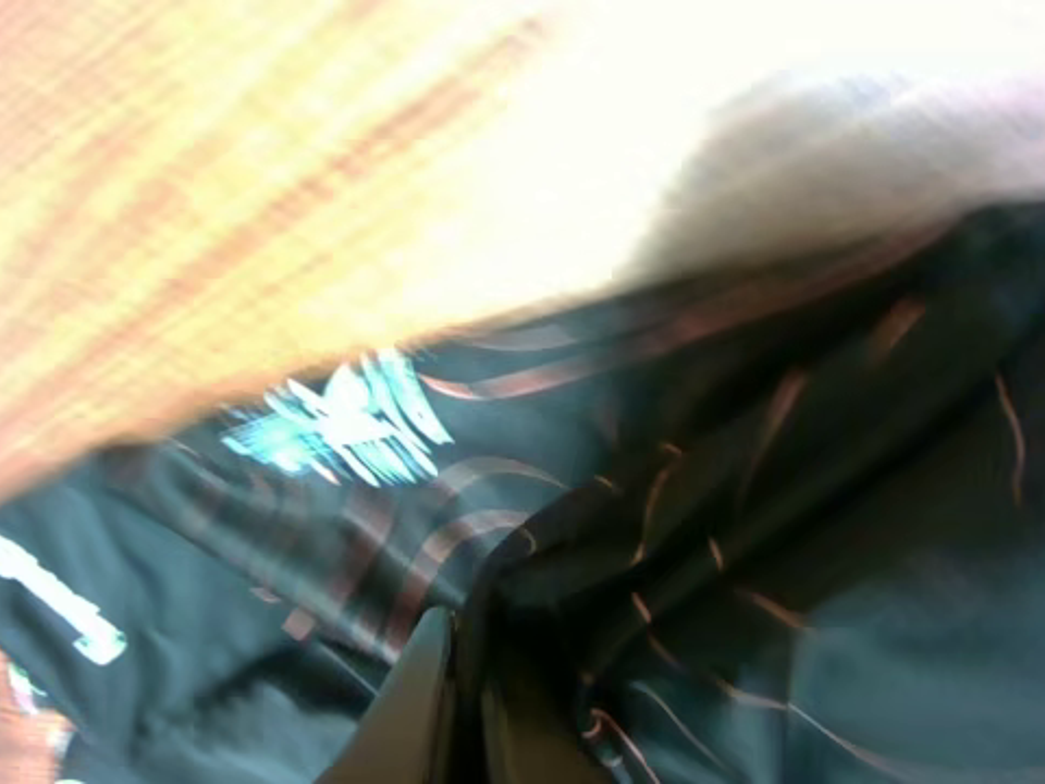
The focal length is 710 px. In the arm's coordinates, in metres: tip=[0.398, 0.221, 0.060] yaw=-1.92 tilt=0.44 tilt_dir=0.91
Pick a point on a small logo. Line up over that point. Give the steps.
Small logo: at (9, 562)
Going straight down, the gripper lands at: (593, 466)
Error right in the image ~ -0.193 m
Error up in the image ~ -0.065 m
Image right, in the arm's axes = (cos(yaw), sin(yaw)) = (cos(-1.92), sin(-1.92)) = (-0.342, -0.940)
Image up, in the arm's axes = (-sin(yaw), cos(yaw)) = (0.940, -0.342)
Move = error right * image right + error up * image up = -0.193 * (-0.342, -0.940) + (-0.065) * (0.940, -0.342) = (0.005, 0.204) m
Goal = tip + move = (0.398, 0.221) + (0.005, 0.204) = (0.403, 0.425) m
Distance to move = sqrt(0.005**2 + 0.204**2) = 0.204 m
Lined up already (within 0.02 m)? 0.204 >= 0.02, so no
